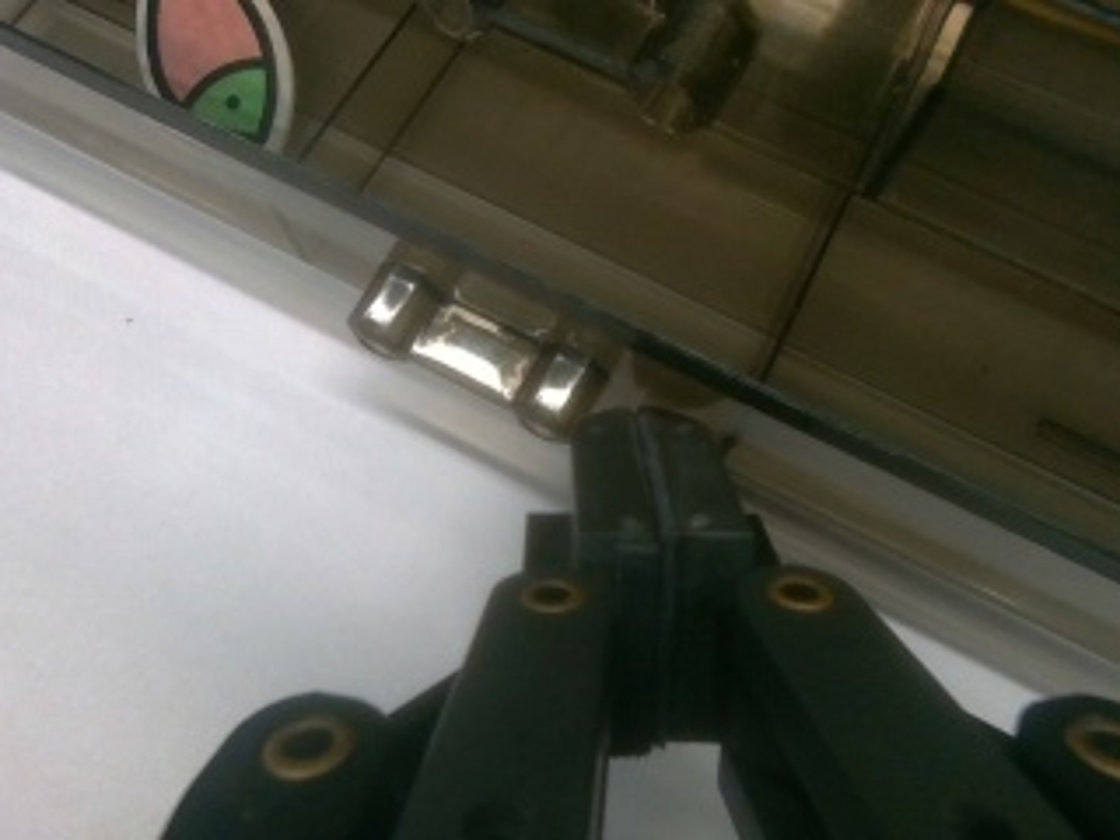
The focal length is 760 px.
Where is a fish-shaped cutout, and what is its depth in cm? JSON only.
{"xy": [215, 47], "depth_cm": 11.1}
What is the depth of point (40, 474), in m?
0.116
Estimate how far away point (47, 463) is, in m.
0.117
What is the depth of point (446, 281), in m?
0.090
